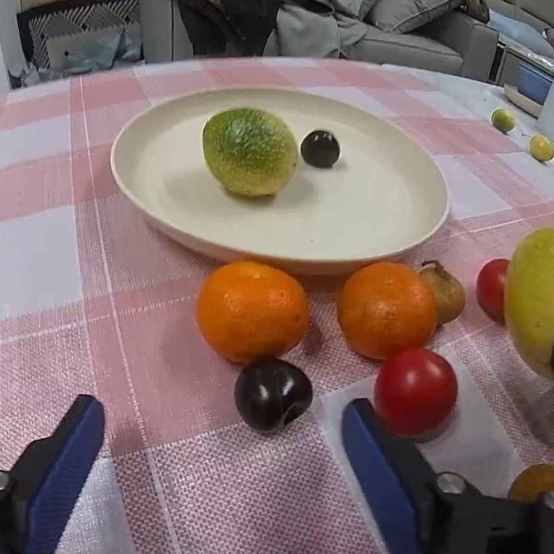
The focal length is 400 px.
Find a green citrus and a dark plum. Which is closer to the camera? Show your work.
Green citrus: pixel (249, 151), depth ≈ 19.2 cm
Dark plum: pixel (320, 148), depth ≈ 23.9 cm
Comparison: 19.2 < 23.9
Closer: green citrus
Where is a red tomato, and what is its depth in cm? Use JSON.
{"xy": [415, 390], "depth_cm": 11.6}
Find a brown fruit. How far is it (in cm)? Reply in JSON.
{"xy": [447, 292], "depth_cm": 15.4}
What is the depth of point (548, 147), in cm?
49.9
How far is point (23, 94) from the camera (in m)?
0.363
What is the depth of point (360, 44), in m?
1.070
